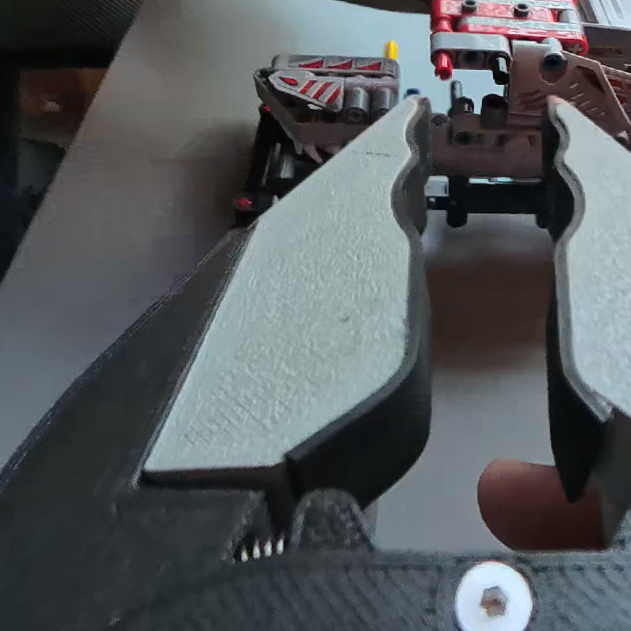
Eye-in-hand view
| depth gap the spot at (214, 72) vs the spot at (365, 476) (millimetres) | 215 |
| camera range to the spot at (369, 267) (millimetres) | 90 |
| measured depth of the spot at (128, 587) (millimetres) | 67 |
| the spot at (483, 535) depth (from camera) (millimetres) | 191 |
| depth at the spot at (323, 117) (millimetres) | 188 |
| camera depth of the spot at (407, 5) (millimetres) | 192 |
